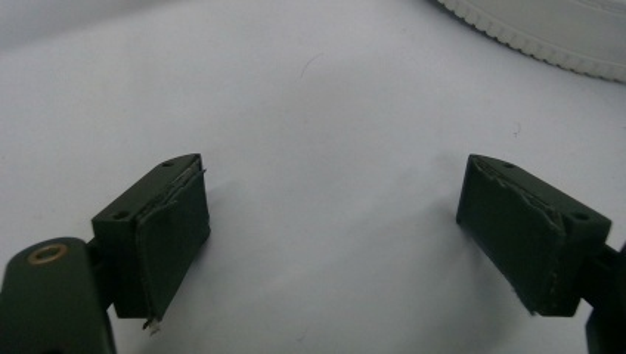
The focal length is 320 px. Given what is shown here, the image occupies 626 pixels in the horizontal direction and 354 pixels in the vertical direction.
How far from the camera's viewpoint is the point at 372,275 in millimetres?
97

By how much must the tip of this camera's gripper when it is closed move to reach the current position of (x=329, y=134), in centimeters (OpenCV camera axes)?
(-0.4, -2.2, 0.5)

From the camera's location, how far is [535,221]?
0.063m

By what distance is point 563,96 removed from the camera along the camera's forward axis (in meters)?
0.129

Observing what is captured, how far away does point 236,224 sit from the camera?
0.103 m

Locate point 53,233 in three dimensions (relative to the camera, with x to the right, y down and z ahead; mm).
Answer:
(-82, 18, 100)

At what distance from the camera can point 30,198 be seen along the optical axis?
0.105m

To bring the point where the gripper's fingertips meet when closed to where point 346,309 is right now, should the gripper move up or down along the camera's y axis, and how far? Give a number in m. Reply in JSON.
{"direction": "down", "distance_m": 0.032}

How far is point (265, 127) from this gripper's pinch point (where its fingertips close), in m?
0.038

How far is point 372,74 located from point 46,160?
125 mm

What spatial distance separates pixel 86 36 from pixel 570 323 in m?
0.201

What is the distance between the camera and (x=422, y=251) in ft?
0.329

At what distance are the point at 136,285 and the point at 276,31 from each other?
11.7cm

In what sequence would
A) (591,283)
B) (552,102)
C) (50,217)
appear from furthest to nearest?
(552,102), (50,217), (591,283)

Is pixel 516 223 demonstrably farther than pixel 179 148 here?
No

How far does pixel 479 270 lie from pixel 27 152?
0.517 ft

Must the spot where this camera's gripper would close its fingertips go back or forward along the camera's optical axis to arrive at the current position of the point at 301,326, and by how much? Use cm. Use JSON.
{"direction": "back", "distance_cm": 2.2}

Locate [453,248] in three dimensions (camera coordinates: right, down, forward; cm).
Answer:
(4.5, 2.3, 10.1)

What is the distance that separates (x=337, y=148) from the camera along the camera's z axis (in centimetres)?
11.5

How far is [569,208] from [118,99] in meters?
0.143

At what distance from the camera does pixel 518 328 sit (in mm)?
91

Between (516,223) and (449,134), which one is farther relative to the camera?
(449,134)

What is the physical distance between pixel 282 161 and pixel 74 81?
0.299 ft

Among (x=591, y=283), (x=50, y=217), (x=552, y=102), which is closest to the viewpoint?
(x=591, y=283)

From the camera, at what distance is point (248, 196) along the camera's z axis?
107 mm

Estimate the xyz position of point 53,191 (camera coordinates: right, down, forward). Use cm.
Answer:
(-8.6, 0.5, 10.6)

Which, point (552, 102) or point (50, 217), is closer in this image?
point (50, 217)
